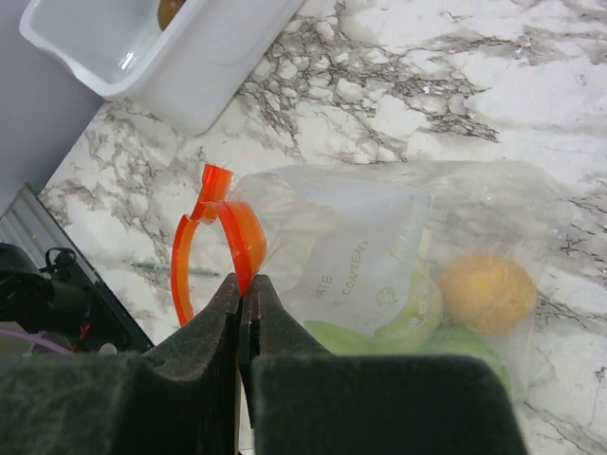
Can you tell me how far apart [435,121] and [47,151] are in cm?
61.5

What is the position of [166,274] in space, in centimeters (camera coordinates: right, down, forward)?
(-16.7, 5.7, 48.5)

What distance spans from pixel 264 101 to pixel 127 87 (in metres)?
0.172

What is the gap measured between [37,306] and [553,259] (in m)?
0.505

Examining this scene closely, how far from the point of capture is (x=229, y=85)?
50.3 cm

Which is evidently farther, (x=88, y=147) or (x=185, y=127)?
(x=88, y=147)

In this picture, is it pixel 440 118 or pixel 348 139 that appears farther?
pixel 348 139

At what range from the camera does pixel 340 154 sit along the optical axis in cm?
44.4

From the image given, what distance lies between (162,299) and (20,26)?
42.1 cm

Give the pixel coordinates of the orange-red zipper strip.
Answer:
[239,232]

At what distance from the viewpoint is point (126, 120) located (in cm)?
60.5

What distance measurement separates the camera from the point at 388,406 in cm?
3.2

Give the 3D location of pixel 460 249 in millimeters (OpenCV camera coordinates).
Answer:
(135, 19, 368)

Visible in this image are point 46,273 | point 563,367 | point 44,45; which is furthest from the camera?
point 46,273

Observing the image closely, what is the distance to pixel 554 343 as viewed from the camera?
0.323m

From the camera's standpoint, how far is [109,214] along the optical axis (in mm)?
555

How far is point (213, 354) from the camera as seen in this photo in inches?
2.94

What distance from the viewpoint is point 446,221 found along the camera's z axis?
1.248 feet
